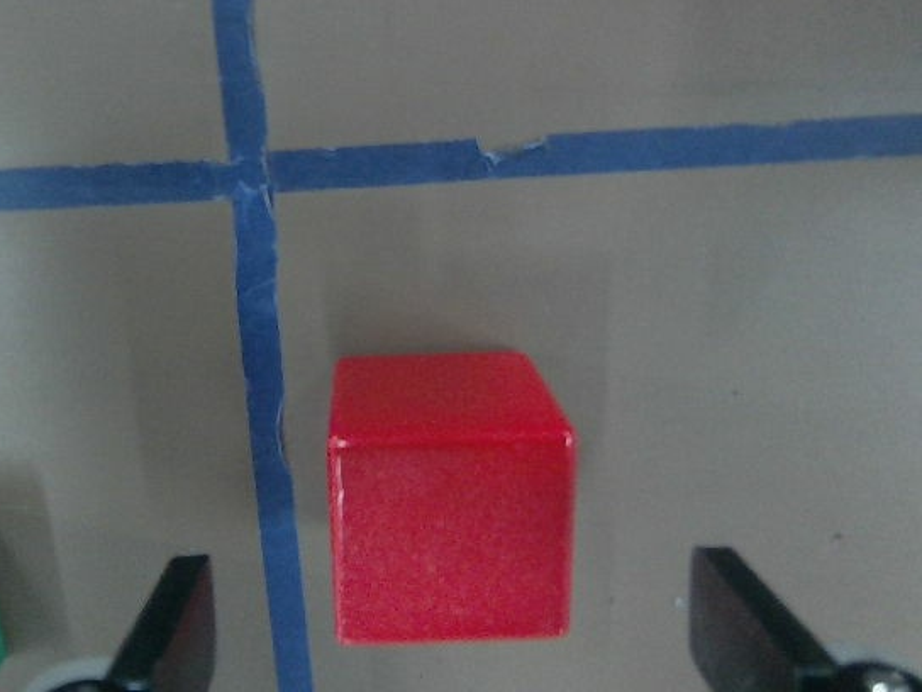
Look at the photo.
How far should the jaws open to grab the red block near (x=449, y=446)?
Approx. 4.8 cm

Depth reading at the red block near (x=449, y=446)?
Approx. 15.3 cm

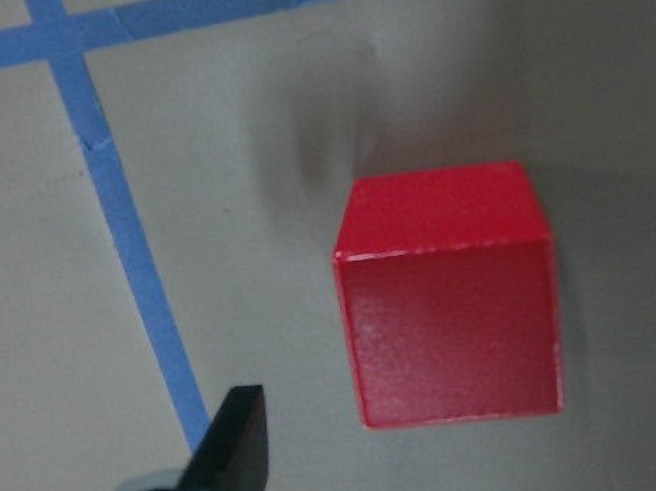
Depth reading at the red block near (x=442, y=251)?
Approx. 14.5 cm

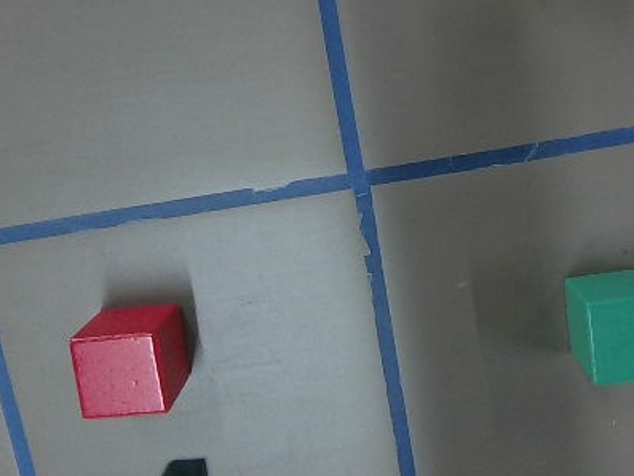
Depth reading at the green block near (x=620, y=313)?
Approx. 40.1 cm

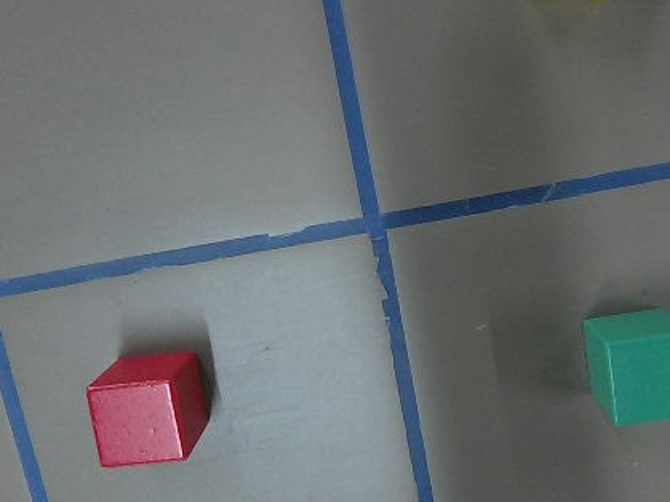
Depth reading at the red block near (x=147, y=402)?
Approx. 40.5 cm

